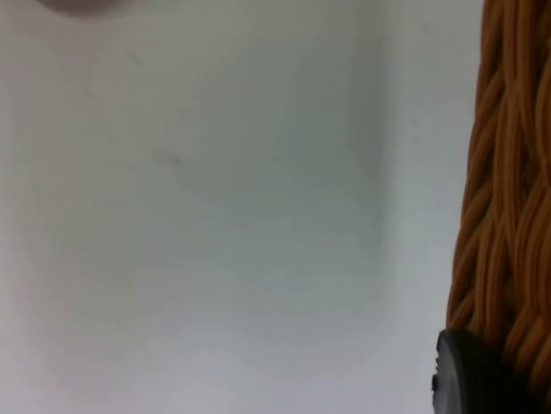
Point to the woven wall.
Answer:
(519, 171)

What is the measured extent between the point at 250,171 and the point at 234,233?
38mm

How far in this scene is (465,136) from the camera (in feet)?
1.288

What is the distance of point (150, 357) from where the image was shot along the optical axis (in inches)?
12.18

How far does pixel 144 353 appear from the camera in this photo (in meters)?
0.308

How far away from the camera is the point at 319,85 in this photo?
1.135 ft

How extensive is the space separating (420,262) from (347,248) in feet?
0.196

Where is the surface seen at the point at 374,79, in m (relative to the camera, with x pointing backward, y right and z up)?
(-0.362, 0.065, 0.084)

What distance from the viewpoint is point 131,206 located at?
302 millimetres

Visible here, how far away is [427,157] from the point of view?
1.246 feet

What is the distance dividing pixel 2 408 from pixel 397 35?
32.0cm

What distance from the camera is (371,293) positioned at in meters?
0.367

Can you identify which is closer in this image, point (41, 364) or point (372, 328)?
point (41, 364)

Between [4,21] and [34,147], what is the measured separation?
0.063 metres

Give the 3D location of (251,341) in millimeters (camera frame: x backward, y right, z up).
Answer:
(-334, -14, -82)

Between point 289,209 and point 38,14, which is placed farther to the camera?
point 289,209

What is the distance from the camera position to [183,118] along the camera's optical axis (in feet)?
1.025
